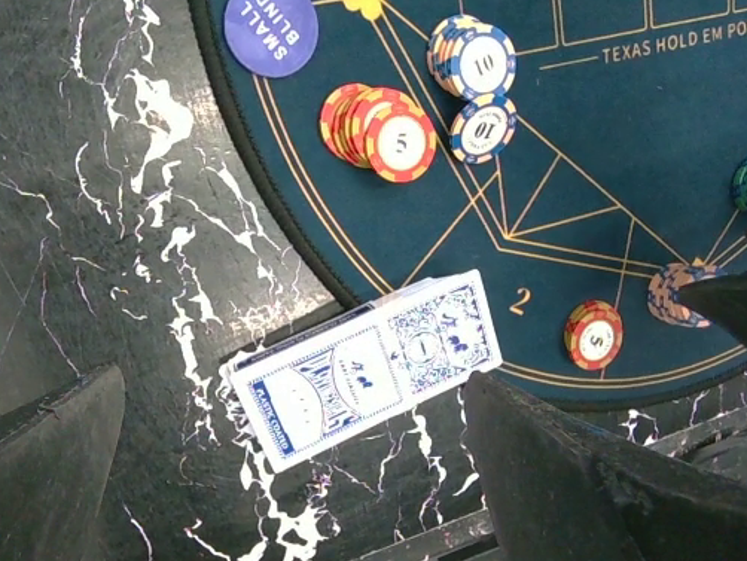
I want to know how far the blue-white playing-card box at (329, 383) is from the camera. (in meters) 0.32m
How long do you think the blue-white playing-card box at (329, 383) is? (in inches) 6in
